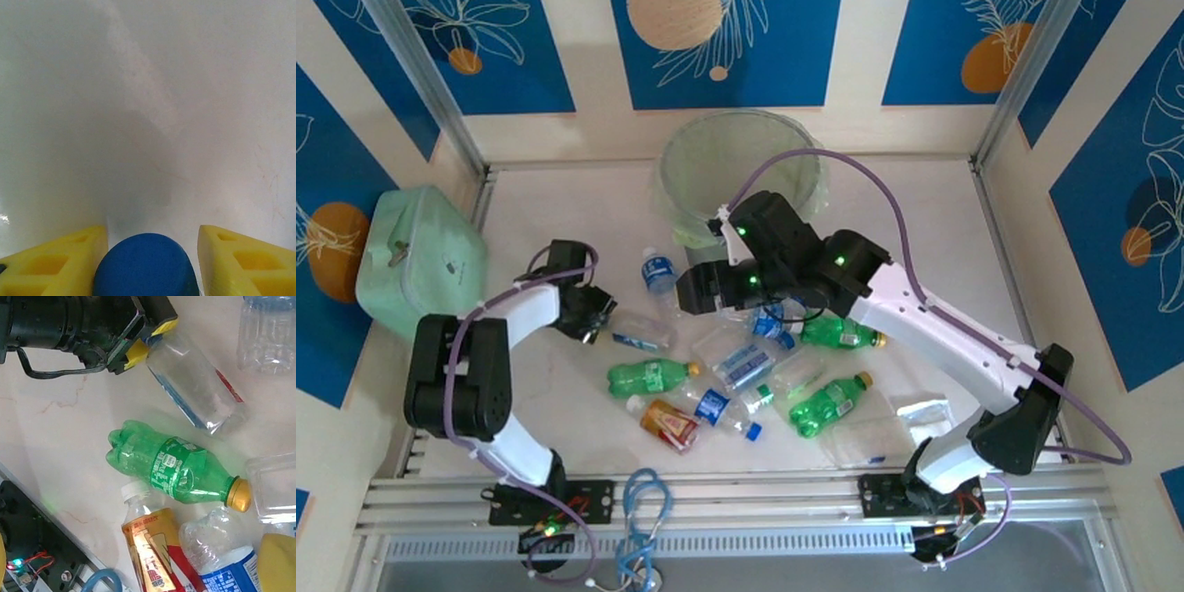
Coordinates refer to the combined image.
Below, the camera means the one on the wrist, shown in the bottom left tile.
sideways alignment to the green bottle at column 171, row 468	right: 4.0cm
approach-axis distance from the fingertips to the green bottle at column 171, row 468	20.3cm
